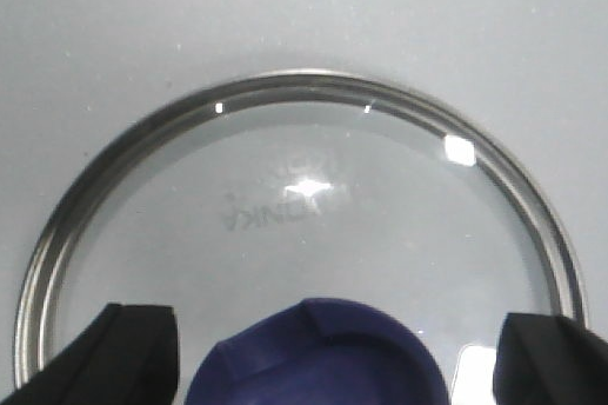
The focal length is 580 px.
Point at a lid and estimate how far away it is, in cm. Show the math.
Location: (269, 192)
Opposite edges: (21, 298), (581, 298)
Size in pixels = 581 - 21 = 560 px
Actual size ≈ 17.5 cm
Distance from the camera = focal length * actual size / size in pixels = 580 * 17.5 / 560 = 18.1 cm
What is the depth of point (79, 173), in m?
0.18
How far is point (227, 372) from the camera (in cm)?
12.9
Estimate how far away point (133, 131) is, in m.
0.18
